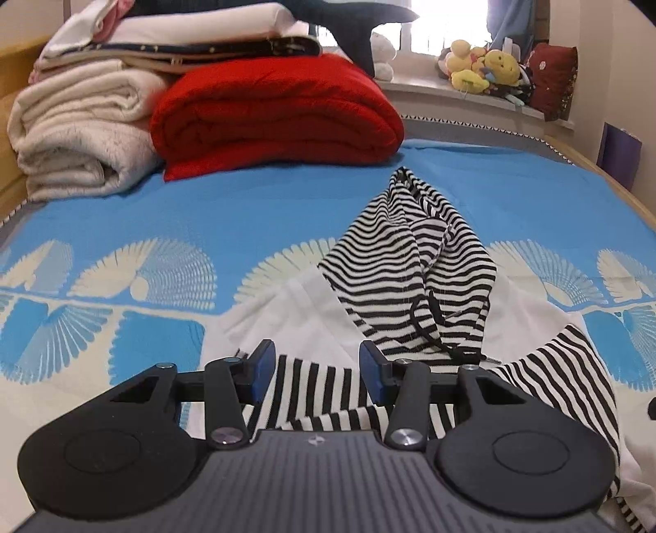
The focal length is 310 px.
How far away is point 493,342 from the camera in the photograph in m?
0.295

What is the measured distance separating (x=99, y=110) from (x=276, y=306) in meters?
0.715

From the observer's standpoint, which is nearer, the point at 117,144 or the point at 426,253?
the point at 426,253

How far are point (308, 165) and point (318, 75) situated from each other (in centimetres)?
21.0

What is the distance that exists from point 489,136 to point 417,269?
2.955 ft

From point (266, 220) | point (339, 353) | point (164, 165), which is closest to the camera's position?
point (339, 353)

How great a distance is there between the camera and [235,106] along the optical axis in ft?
1.768

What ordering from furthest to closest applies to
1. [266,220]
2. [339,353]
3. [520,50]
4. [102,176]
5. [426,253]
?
[520,50] > [102,176] > [266,220] > [426,253] > [339,353]

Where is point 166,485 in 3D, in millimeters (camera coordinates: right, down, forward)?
(-28, 39, 41)

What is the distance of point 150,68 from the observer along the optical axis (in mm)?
549

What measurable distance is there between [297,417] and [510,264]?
374mm

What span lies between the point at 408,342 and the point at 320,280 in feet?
0.390

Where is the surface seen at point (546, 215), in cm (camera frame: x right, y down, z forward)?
(48.4, -12.3, 50.8)

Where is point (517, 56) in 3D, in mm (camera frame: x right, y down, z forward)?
(1057, -1153, 1046)

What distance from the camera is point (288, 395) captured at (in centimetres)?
25.8

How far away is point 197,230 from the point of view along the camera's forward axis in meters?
0.477

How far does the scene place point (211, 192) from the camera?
1.905 feet

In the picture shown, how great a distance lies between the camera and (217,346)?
294 millimetres

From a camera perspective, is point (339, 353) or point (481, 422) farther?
point (339, 353)

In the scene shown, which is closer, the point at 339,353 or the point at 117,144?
the point at 339,353

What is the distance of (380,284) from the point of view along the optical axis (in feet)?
1.144

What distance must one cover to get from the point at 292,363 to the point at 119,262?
347 mm

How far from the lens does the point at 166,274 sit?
1.299 feet
